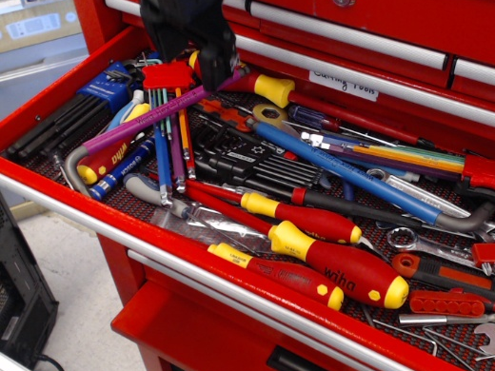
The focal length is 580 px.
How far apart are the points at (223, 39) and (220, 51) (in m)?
0.014
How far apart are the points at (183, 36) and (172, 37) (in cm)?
3.3
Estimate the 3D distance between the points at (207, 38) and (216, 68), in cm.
2.7
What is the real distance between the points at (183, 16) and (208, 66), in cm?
3.9
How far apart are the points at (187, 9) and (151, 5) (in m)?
0.054
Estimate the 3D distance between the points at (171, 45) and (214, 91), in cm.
6.0
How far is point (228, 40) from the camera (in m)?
0.413
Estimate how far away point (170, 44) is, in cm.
48.0
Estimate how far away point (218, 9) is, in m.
0.428
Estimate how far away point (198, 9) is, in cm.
41.8
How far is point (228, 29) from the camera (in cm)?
41.8
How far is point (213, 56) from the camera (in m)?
0.424
